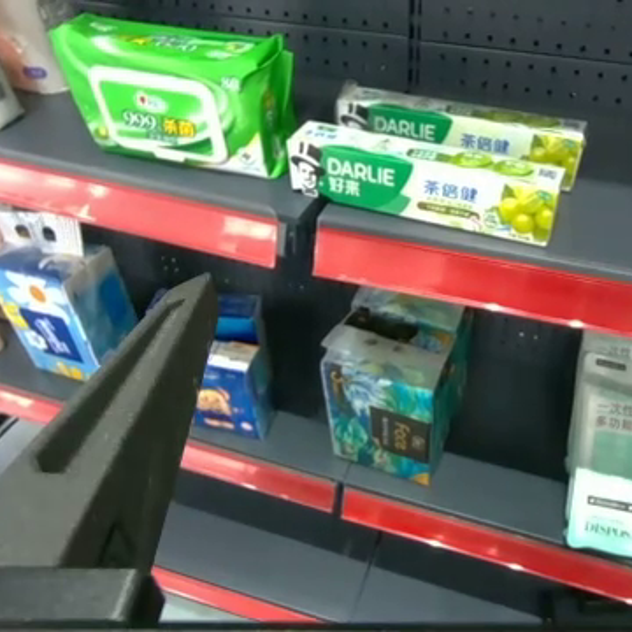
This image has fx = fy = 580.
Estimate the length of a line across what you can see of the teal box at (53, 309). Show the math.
True size: about 15.3 cm
Opposite edges: (16, 330), (119, 273)
Size in pixels = sqrt((119 - 16)^2 + (330 - 273)^2) = 118 px
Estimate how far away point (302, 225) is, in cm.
45.5
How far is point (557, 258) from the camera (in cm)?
42.0
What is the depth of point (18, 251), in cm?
71.7
